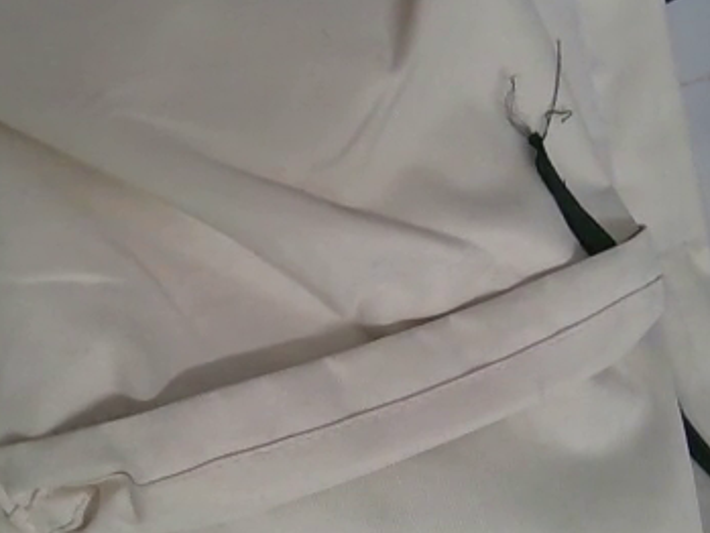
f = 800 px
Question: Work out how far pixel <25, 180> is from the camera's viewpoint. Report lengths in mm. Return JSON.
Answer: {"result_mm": 215}

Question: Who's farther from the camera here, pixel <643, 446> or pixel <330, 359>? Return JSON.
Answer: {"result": "pixel <643, 446>"}

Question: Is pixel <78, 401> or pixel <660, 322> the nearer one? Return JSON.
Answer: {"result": "pixel <78, 401>"}

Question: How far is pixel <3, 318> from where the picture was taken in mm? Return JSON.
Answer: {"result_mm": 212}

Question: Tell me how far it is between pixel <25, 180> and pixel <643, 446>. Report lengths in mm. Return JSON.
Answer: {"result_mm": 224}

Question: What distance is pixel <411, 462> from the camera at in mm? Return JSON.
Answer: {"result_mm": 251}

